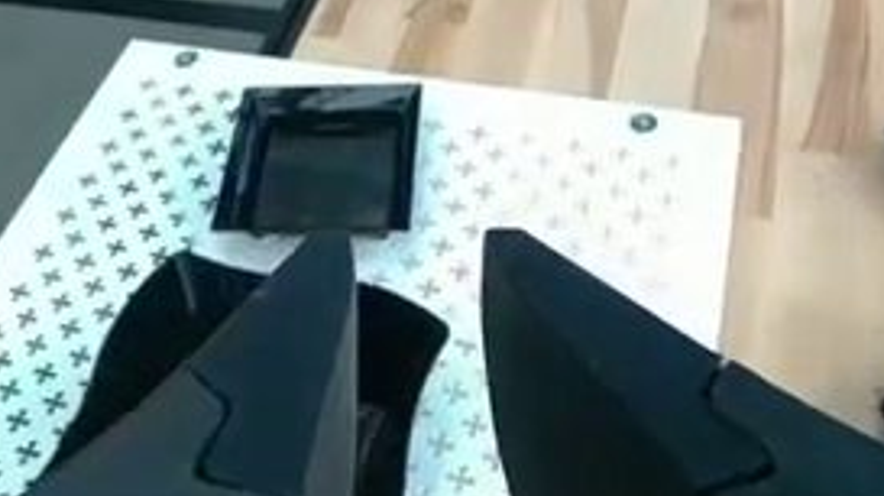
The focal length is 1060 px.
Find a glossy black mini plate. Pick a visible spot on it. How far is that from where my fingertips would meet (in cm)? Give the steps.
Where the fingertips would meet: at (445, 285), depth ≈ 10.9 cm
Glossy black mini plate: at (322, 166), depth ≈ 34.5 cm
Ahead = object depth − fingertip depth = 34.5 − 10.9 = 23.6 cm
Right of the fingertips ≈ -1.7 cm
Down from the fingertips ≈ 0.1 cm
Total distance = √(ahead² + right² + down²) = √(23.6² + (-1.7)² + 0.1²) = 23.7 cm
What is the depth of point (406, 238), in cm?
33.1
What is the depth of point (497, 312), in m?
0.10
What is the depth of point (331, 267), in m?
0.09
